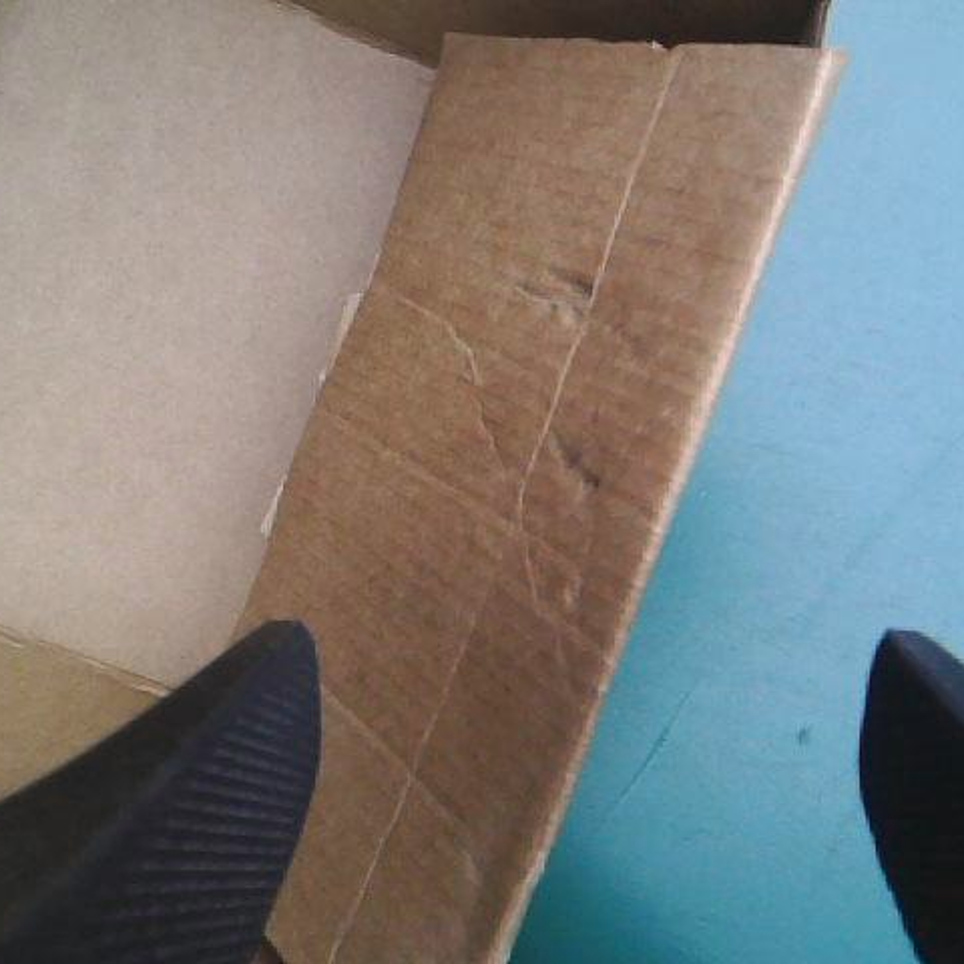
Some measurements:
Sideways adjustment for the box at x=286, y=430, in centimeters?
Answer:
7.8 to the left
Depth to the box, please. [centimeters]
Answer:
25.7
